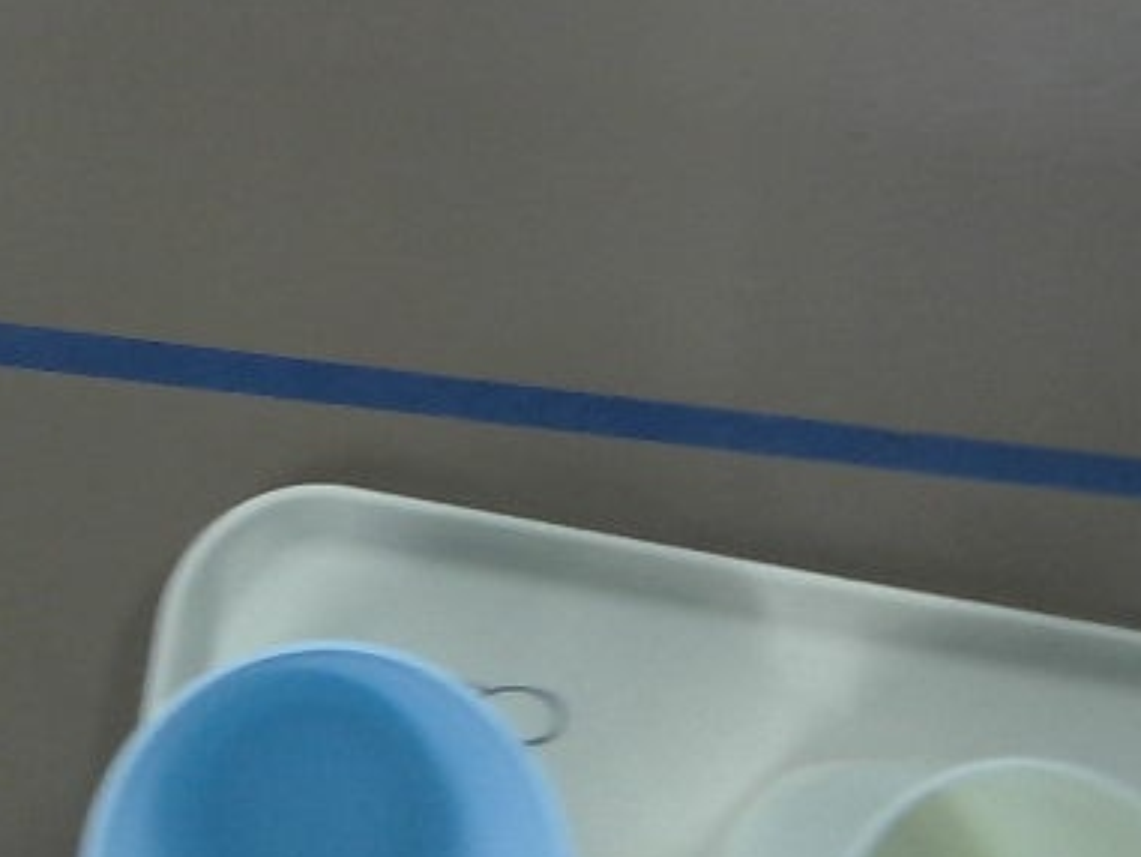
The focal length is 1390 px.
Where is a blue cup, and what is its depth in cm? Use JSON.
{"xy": [327, 807], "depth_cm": 29.4}
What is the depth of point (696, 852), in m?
0.299
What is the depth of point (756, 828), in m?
0.301
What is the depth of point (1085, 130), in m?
0.353
